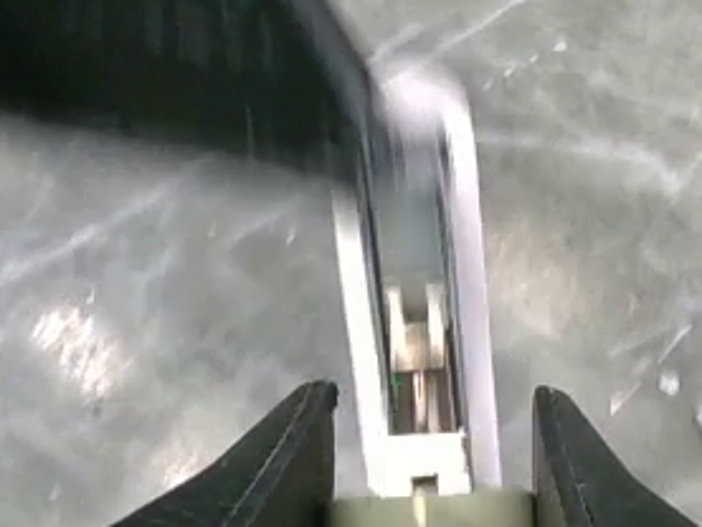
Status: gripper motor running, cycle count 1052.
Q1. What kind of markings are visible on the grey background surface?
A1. Pale streaks and scratches

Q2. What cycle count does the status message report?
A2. 1052 cycles

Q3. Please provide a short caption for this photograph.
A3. An open stapler with an exposed metal channel is seen between two dark gripper fingers.

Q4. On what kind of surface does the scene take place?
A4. A mottled grey surface

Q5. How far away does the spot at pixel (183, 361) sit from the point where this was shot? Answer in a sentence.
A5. It's roughly 36.4 centimeters from the lens.

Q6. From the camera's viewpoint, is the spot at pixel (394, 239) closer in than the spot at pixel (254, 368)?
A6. Yes.

